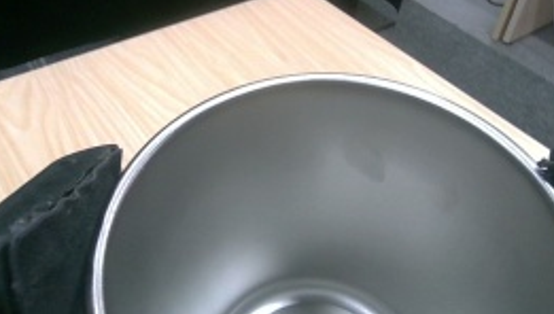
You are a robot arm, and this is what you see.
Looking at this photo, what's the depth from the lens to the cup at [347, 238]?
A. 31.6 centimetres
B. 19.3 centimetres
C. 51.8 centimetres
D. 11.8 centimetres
D
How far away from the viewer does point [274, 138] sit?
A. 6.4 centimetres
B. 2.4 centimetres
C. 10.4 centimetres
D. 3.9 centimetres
C
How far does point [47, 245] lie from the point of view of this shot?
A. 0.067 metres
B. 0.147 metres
A
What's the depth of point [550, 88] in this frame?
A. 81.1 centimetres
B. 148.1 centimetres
B
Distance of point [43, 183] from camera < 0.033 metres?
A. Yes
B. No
B
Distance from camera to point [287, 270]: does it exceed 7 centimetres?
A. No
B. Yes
B
